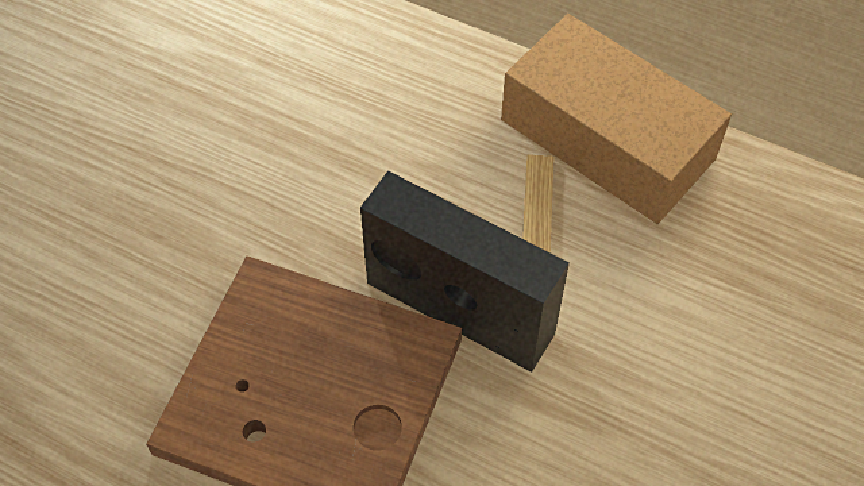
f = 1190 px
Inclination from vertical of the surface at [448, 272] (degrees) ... 0
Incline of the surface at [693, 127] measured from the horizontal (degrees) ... 0
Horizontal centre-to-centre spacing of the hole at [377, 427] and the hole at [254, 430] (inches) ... 4
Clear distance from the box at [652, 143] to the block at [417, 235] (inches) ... 6
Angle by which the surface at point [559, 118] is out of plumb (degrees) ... 1
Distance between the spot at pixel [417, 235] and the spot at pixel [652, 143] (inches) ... 10
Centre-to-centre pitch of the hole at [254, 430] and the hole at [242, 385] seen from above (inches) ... 2
